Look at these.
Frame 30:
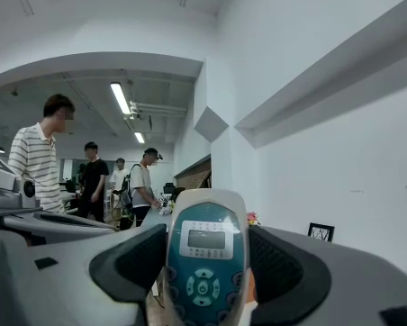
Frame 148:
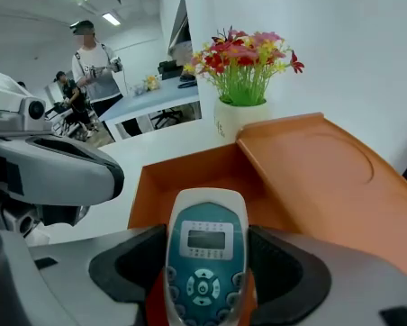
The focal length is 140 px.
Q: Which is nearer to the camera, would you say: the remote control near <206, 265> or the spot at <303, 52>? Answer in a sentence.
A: Between the remote control near <206, 265> and the spot at <303, 52>, the one closer to the camera is the remote control near <206, 265>.
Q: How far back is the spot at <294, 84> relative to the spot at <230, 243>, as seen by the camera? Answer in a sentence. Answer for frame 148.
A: How much farther the spot at <294, 84> is than the spot at <230, 243> from the camera: 22.1cm.
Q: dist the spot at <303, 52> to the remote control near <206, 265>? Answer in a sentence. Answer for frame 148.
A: The distance separating the spot at <303, 52> and the remote control near <206, 265> is roughly 44.2cm.
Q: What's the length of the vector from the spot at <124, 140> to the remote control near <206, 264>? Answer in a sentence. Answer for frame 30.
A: The distance of the spot at <124, 140> from the remote control near <206, 264> is about 609.9cm.
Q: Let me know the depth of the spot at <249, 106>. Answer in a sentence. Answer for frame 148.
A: The camera's distance to the spot at <249, 106> comes out to 19.7cm.
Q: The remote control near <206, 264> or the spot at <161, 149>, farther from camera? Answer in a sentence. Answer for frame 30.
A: Measured from the camera, the farther of the remote control near <206, 264> and the spot at <161, 149> is the spot at <161, 149>.
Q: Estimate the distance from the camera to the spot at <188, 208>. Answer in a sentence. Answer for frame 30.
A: Along the camera's viewing axis, the spot at <188, 208> is 9.2cm out.
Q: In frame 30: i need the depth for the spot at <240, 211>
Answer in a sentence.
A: The photo places the spot at <240, 211> at a depth of 9.1cm.
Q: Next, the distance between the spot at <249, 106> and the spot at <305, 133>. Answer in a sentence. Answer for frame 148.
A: distance from the spot at <249, 106> to the spot at <305, 133> is roughly 9.6cm
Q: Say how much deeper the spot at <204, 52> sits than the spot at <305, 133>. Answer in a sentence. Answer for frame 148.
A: The additional distance from the camera to the spot at <204, 52>, beyond the spot at <305, 133>, is 4.8cm.
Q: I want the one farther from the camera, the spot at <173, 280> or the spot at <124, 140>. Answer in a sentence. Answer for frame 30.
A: In terms of distance to the camera, between the spot at <173, 280> and the spot at <124, 140> the larger belongs to the spot at <124, 140>.
